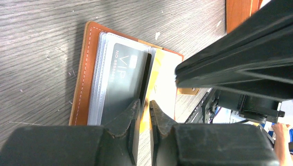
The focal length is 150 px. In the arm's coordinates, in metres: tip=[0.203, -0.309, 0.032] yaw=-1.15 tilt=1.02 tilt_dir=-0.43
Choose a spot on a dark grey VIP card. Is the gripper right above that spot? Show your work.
Dark grey VIP card: at (124, 79)
Going straight down, the gripper lands at: (143, 101)
Offset right in the picture ~ -0.020 m
Offset up in the picture ~ 0.026 m
Picture right, in the arm's axes = (cos(yaw), sin(yaw)) = (cos(-1.15), sin(-1.15)) = (0.408, -0.913)
Picture up, in the arm's axes = (-sin(yaw), cos(yaw)) = (0.913, 0.408)
Move = offset right * picture right + offset up * picture up = -0.020 * (0.408, -0.913) + 0.026 * (0.913, 0.408) = (0.016, 0.029) m
Target = tip + move = (0.203, -0.309) + (0.016, 0.029) = (0.219, -0.280) m
Distance to move = sqrt(0.016**2 + 0.029**2) = 0.033 m
Lined up (within 0.02 m)? 0.033 >= 0.02, so no
